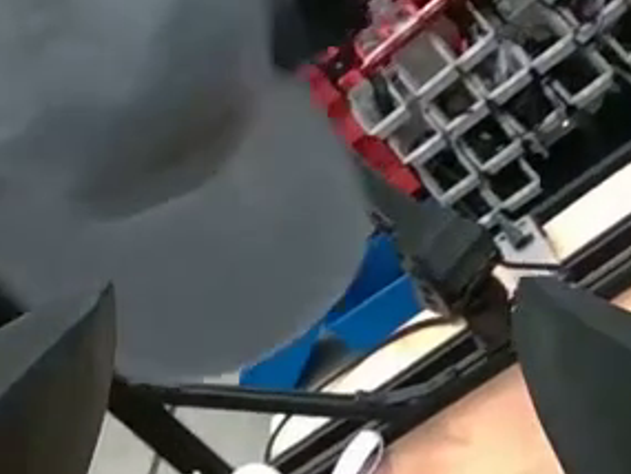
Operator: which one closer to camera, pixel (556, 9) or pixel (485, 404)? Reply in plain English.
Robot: Looks like pixel (485, 404).
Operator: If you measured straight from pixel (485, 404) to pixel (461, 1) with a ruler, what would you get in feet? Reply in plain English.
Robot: Close to 7 ft.
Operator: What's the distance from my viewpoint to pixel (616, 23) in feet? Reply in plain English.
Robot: The camera is 8 ft from pixel (616, 23).
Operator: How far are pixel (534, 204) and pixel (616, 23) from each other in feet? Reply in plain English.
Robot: It's about 2 ft.
